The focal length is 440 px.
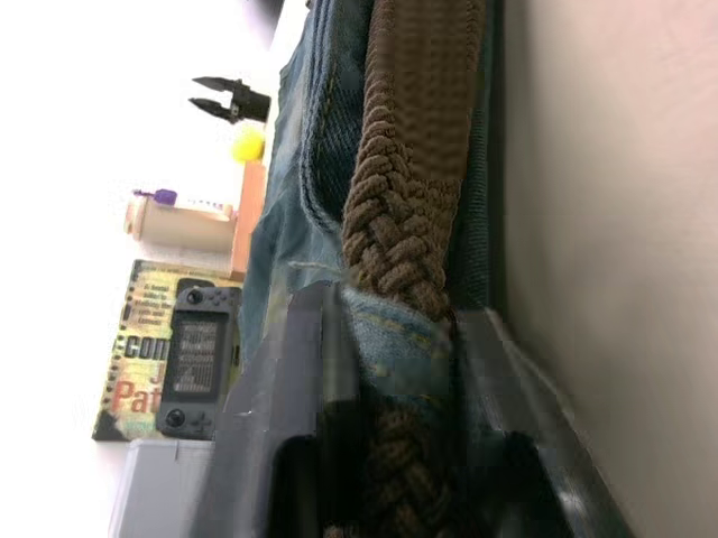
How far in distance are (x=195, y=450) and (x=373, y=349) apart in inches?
19.93

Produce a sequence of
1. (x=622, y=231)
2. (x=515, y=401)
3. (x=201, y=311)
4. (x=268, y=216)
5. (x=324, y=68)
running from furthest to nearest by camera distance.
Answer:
(x=201, y=311)
(x=268, y=216)
(x=324, y=68)
(x=622, y=231)
(x=515, y=401)

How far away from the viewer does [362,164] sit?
0.087m

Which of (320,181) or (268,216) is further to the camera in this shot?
(268,216)

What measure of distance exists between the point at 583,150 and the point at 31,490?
668mm

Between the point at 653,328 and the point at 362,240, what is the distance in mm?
54

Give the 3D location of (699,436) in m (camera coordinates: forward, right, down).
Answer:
(0.067, 0.054, 0.026)

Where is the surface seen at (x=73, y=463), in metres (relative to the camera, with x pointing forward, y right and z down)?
(0.536, -0.348, 0.242)

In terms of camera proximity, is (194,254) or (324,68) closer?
(324,68)

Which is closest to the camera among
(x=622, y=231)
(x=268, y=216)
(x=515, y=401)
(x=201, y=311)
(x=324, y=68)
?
(x=515, y=401)

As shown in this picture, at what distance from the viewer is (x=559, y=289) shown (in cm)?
9.7

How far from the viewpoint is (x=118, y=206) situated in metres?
0.708

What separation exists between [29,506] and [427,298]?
648 millimetres

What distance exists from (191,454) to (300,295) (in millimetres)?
493

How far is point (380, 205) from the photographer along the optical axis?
0.081 metres

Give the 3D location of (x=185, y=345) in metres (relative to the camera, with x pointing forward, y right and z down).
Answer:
(0.584, -0.226, 0.104)

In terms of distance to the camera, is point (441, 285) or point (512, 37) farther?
point (512, 37)

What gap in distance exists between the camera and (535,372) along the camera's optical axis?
66mm

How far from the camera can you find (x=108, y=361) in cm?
59.2

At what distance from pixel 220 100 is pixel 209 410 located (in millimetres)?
584

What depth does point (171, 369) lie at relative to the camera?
0.568 meters

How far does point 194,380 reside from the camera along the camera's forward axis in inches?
22.10

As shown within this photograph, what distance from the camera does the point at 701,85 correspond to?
7.6cm
